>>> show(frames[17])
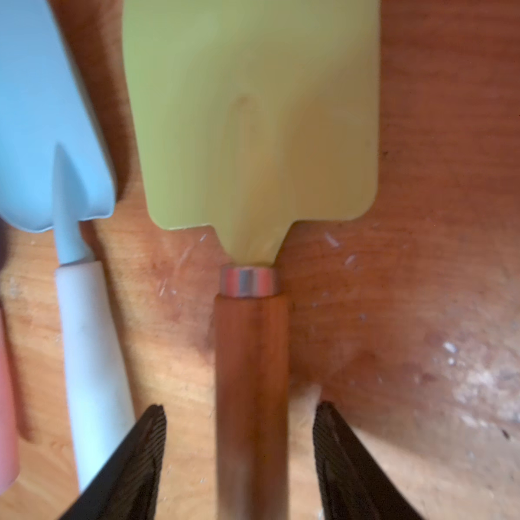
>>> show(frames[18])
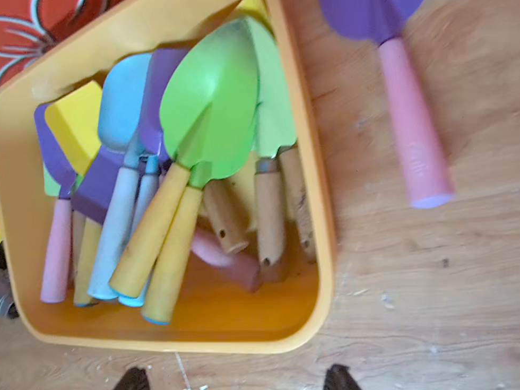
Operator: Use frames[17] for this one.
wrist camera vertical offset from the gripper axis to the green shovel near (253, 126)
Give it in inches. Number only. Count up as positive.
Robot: 3.2
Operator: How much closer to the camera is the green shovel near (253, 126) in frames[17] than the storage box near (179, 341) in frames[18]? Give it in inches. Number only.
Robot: 7.2
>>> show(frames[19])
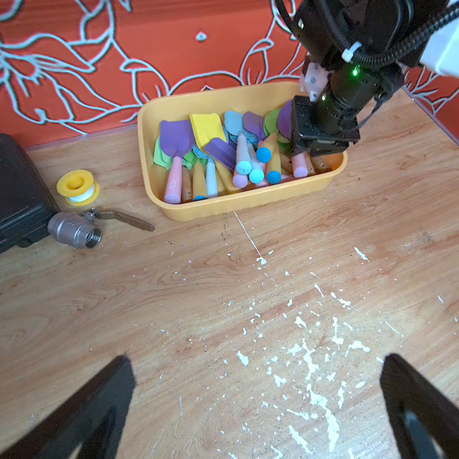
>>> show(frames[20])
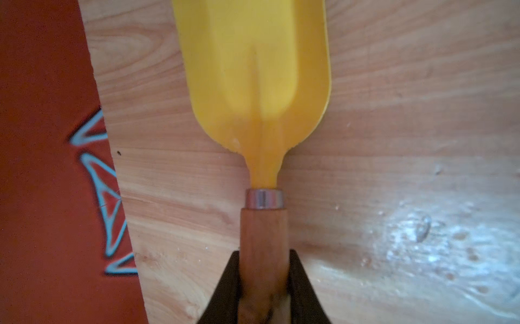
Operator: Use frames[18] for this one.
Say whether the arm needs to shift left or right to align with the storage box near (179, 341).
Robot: left
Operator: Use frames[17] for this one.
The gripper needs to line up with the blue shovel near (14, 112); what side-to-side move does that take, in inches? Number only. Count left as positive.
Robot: 3.4
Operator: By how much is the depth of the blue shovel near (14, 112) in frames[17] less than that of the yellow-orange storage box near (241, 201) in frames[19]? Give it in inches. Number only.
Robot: 12.7
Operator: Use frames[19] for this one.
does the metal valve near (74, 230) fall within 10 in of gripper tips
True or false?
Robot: false
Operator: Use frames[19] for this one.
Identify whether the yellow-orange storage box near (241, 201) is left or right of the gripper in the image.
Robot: left
